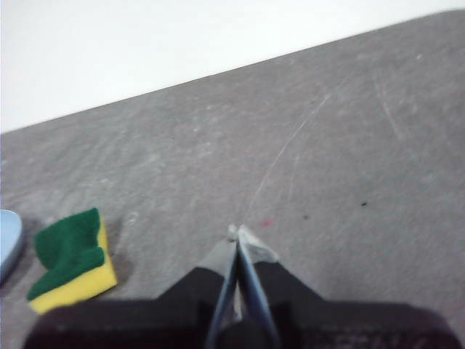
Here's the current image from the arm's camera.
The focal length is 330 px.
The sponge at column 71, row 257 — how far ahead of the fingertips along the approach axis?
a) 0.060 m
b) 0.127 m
b
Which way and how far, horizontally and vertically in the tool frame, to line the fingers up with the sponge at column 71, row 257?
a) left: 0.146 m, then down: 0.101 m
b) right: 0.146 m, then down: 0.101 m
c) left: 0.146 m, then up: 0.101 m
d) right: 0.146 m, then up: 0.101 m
a
